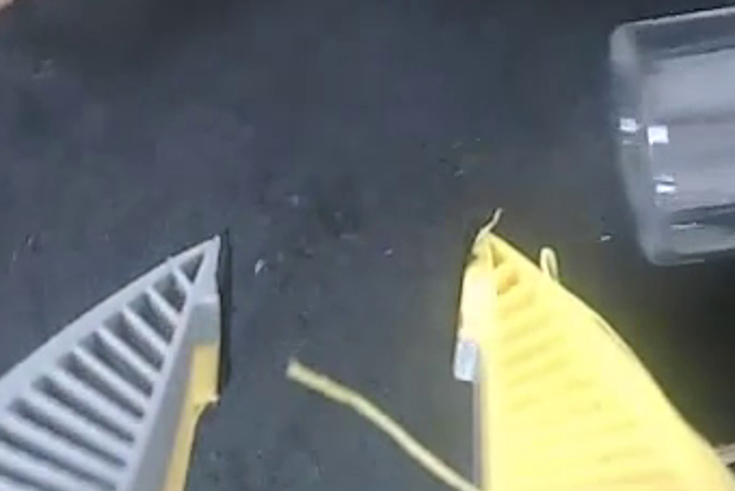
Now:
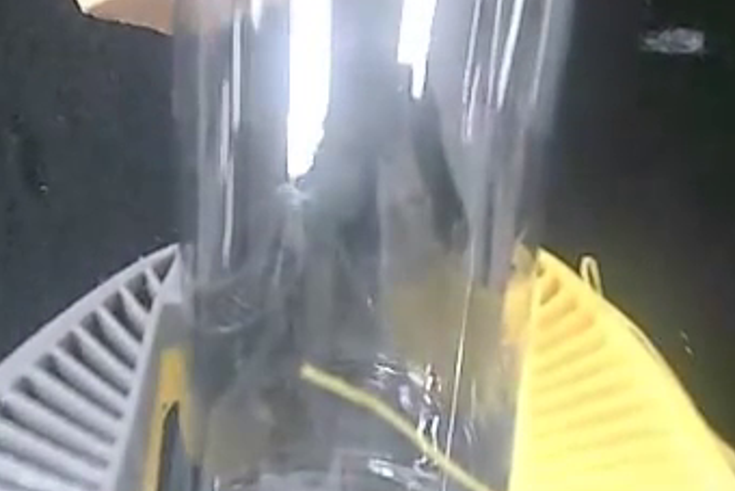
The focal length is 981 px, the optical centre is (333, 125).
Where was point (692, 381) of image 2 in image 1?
[616, 270]
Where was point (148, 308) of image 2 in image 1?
on the gripper
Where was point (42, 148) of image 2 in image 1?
out of view
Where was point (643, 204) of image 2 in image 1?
[528, 99]
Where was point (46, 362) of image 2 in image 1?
on the gripper
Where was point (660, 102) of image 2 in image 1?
out of view
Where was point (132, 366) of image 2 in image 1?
on the gripper
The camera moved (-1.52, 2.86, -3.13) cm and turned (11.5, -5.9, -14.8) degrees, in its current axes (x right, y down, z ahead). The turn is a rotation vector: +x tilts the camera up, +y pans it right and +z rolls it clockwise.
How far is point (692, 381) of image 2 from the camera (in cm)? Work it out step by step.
Same point in image 1: (616, 270)
Lens distortion: small
Without the rotation = (616, 270) rotated by (-11.5, 5.9, 14.8) degrees = (671, 577)
Disparity in y = 577 − 381 = 196 px
Pixels from centre = 577 − 125 = 452 px
Depth = (focal length × move down − pixels from centre × move ahead) ÷ disparity = (981 × 2.86 − 452 × (-3.13)) ÷ 196 = (2805.66 − (-1414.76)) ÷ 196 = 4220.42 ÷ 196 = 21.5 cm
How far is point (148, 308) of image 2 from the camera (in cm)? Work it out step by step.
Same point in image 1: it moves with the camera, so can't triangulate
Estimated depth ≈ 11.4 cm
